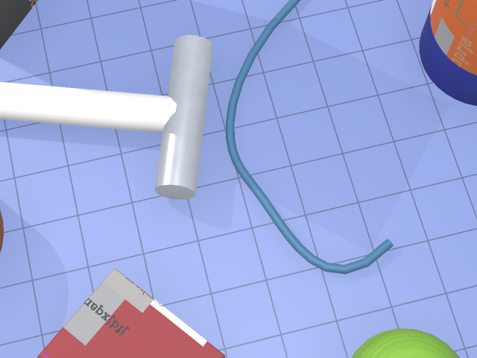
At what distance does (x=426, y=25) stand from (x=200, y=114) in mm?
167

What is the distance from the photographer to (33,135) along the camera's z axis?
0.625 metres

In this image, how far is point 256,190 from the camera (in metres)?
0.604

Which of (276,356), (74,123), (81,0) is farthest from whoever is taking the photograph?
(81,0)

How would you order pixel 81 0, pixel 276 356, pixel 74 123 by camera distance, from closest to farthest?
pixel 276 356
pixel 74 123
pixel 81 0

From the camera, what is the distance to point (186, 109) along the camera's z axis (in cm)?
60.3

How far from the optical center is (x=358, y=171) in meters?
0.616

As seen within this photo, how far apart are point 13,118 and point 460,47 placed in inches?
11.73

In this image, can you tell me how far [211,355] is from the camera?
54.2cm

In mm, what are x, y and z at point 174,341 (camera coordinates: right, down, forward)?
(-38, 97, 545)

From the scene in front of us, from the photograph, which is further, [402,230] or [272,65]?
[272,65]

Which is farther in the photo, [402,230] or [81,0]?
[81,0]

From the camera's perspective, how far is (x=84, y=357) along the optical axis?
1.775 feet

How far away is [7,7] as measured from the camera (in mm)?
629

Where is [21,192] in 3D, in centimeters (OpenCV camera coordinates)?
(-14.4, 0.9, 60.9)

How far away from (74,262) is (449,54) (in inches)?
11.00

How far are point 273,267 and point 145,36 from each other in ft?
0.633

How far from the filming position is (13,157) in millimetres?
618

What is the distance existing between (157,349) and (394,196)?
18.9 cm

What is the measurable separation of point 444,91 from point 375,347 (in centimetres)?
20.8

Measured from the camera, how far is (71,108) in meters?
0.606

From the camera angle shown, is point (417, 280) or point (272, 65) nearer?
point (417, 280)

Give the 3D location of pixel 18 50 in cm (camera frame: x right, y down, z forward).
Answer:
(-15.6, -9.1, 64.9)
